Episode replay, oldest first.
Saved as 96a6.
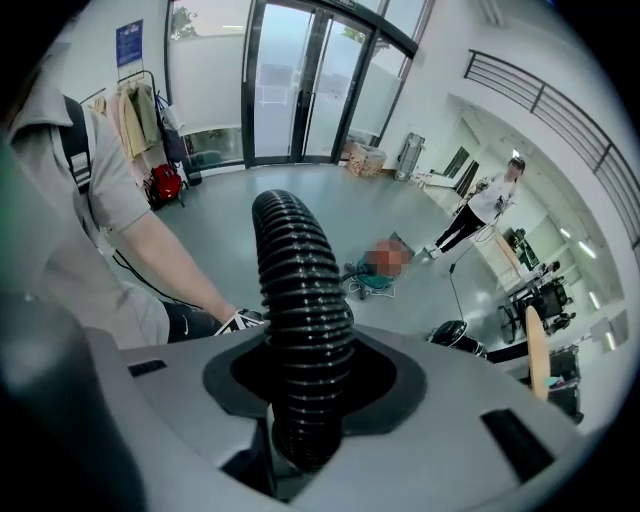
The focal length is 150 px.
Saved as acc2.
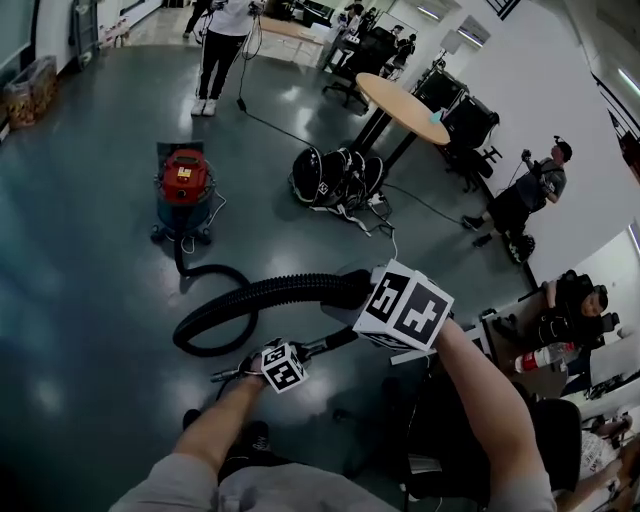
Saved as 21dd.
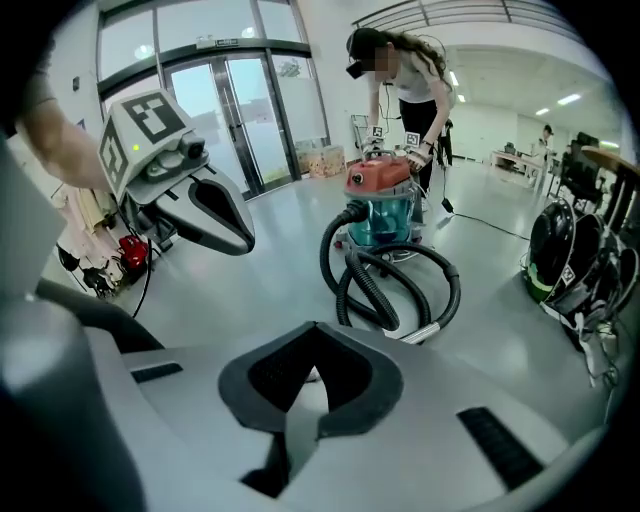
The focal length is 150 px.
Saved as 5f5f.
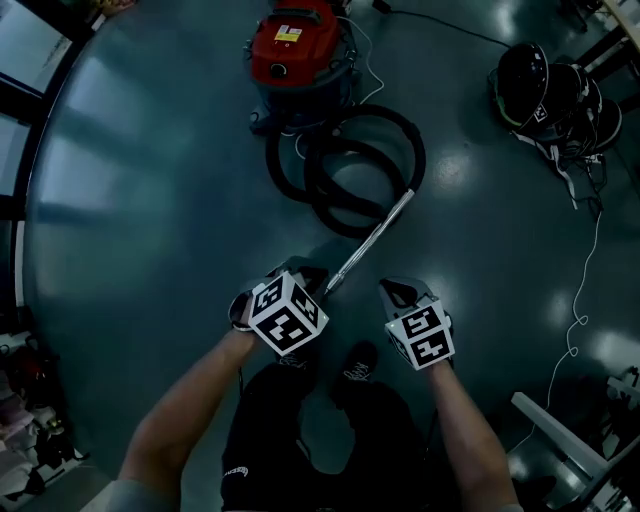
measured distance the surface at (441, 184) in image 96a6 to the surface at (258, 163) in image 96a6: 6.27 meters
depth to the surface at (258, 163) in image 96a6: 2.23 meters
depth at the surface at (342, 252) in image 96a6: 1.53 meters
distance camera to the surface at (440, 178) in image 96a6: 4.27 meters
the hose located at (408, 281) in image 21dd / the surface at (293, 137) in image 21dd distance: 3.07 meters
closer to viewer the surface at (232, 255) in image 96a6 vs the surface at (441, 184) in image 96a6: the surface at (232, 255) in image 96a6
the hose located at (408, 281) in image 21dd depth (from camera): 0.52 meters
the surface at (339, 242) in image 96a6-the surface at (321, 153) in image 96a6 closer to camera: the surface at (339, 242) in image 96a6
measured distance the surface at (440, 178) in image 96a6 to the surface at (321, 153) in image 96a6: 4.81 meters
